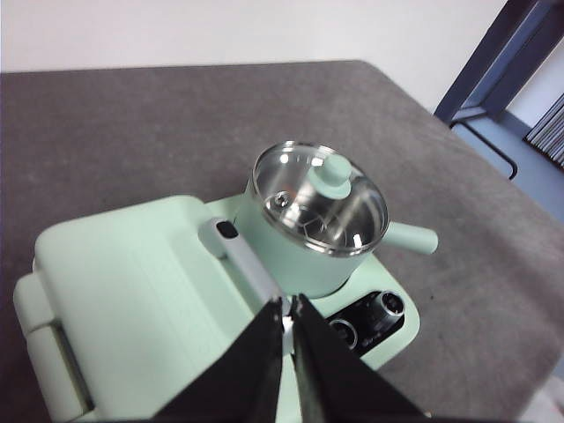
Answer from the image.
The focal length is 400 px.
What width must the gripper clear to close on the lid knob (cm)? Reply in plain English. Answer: About 4.2 cm.
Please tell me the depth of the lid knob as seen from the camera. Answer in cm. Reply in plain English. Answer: Close to 39.8 cm.
